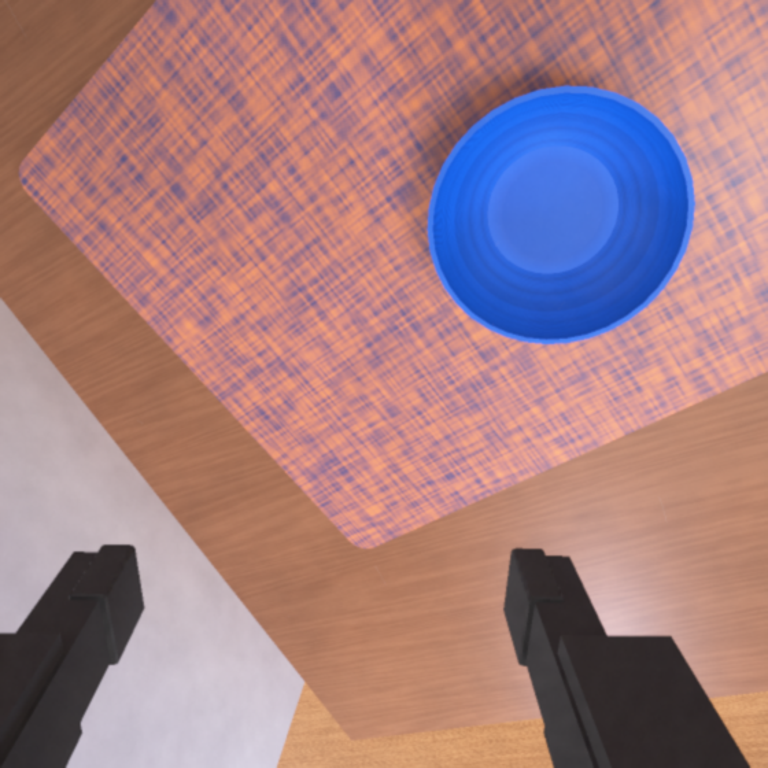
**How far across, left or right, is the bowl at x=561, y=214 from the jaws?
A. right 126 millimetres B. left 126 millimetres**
A

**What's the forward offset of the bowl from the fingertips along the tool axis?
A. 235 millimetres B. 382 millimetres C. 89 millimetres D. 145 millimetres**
A

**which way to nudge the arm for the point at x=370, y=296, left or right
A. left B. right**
B

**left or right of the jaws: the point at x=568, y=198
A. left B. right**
B

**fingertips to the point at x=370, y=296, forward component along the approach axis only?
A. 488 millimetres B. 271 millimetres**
B

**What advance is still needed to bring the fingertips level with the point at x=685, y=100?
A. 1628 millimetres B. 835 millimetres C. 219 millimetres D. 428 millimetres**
C

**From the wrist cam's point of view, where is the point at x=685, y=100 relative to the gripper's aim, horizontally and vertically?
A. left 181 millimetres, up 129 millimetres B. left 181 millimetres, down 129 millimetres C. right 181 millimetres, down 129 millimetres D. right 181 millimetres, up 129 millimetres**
D

